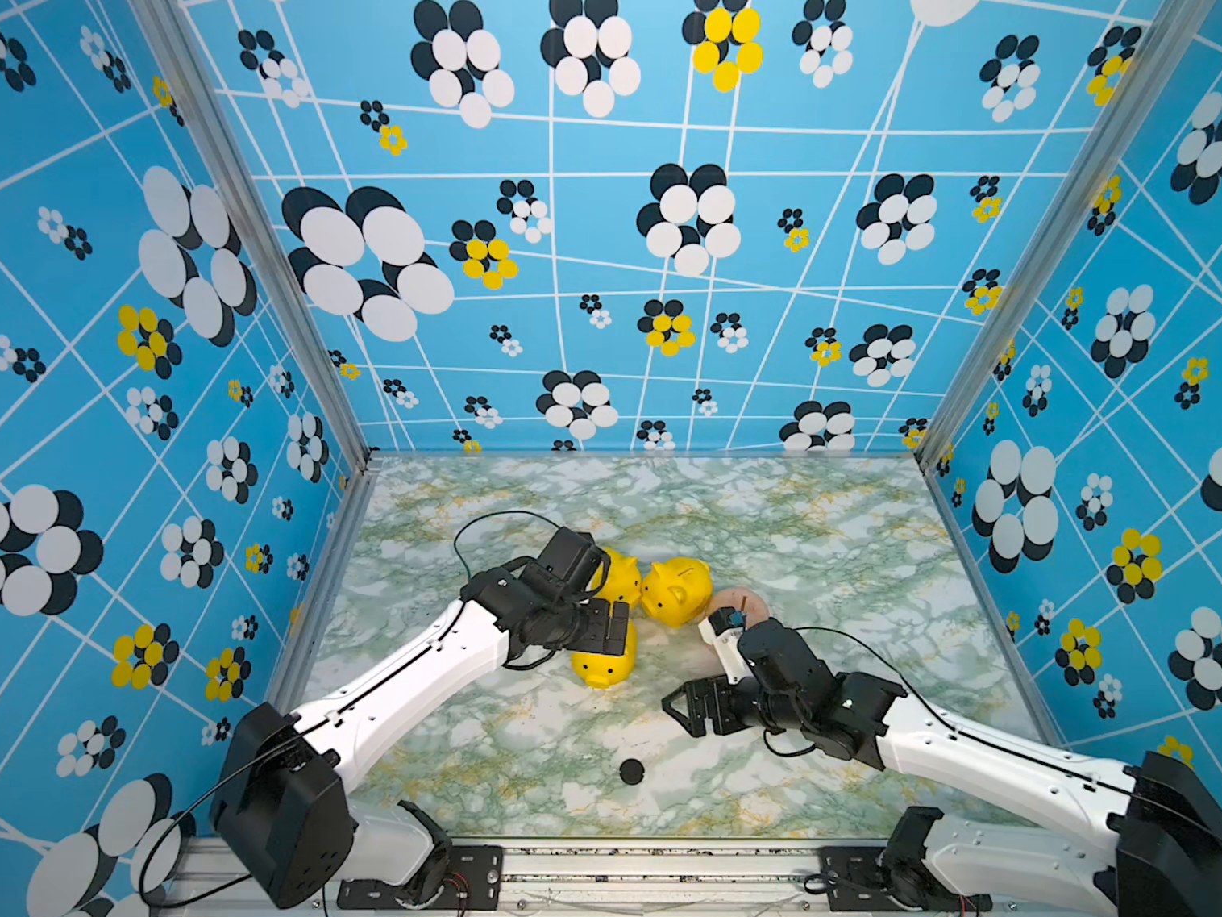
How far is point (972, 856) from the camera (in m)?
0.58
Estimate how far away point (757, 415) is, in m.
1.20
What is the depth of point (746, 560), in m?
1.06
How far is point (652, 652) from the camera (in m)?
0.96
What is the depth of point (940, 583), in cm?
102.7
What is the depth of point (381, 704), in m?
0.46
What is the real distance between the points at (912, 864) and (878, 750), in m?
0.19
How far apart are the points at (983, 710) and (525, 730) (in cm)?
68.7
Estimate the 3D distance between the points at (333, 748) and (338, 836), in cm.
7.2
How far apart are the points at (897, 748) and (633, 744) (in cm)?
41.1
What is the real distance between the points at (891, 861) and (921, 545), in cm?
58.4
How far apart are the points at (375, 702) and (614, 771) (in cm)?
47.4
